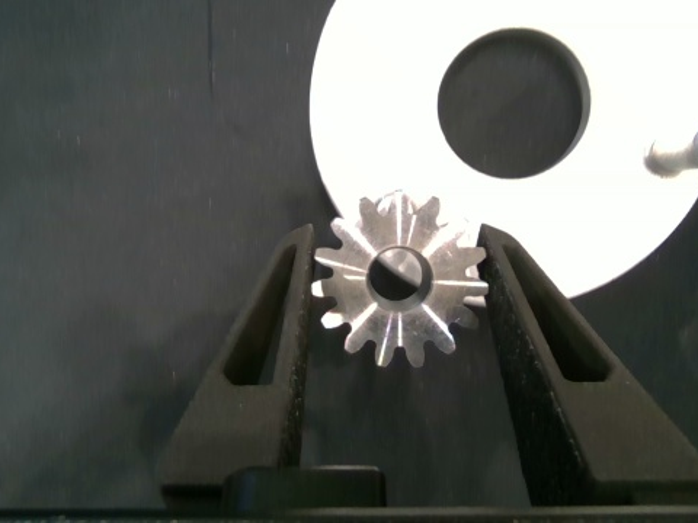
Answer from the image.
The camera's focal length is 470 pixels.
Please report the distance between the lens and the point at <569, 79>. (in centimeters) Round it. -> 16cm.
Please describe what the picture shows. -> Two black gripper fingers hold a small silver gear in front of a white disc with a round central hole, above a dark surface.
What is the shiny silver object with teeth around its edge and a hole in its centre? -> A metal gear
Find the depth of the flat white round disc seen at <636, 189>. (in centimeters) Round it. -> 16cm.
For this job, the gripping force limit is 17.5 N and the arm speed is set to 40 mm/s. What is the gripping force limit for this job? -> 17.5 N
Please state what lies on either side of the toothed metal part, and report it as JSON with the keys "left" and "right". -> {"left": "black gripper finger", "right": "black gripper finger"}
